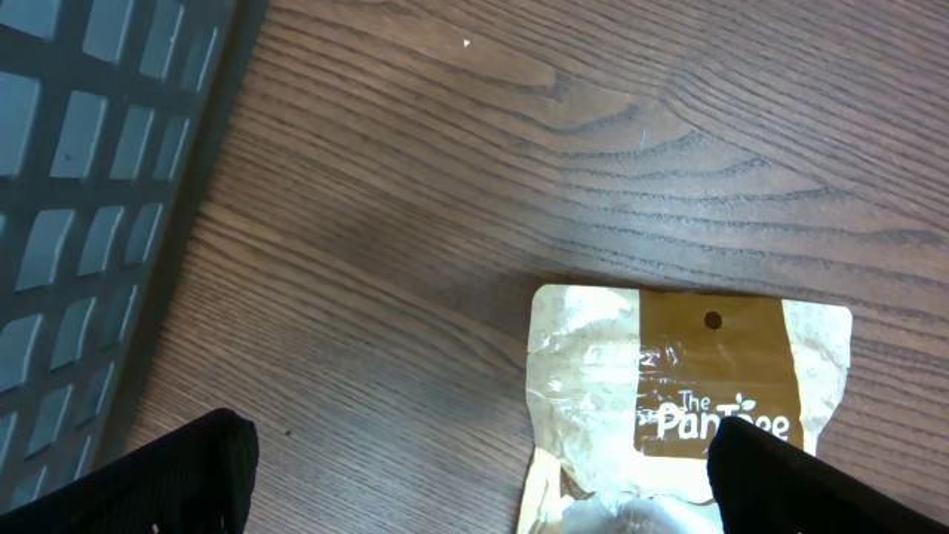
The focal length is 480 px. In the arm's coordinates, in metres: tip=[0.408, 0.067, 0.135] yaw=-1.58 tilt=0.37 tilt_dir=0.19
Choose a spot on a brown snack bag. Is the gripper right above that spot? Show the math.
Brown snack bag: pixel (654, 362)
Going straight down, the gripper lands at: (495, 310)
Offset right in the image ≈ 0.064 m
Offset up in the image ≈ -0.011 m
Image right, in the arm's axes = (cos(yaw), sin(yaw)) = (cos(-1.58), sin(-1.58)) = (-0.009, -1.000)
Image up, in the arm's axes = (-sin(yaw), cos(yaw)) = (1.000, -0.009)
Move = offset right × image right + offset up × image up = 0.064 × (-0.009, -1.000) + (-0.011) × (1.000, -0.009) = (-0.012, -0.064) m
Goal = tip + move = (0.408, 0.067) + (-0.012, -0.064) = (0.396, 0.003) m
Distance to move = √((-0.012)² + (-0.064)²) = 0.065 m
Lined up (within 0.02 m)? 0.065 ≥ 0.02, so no
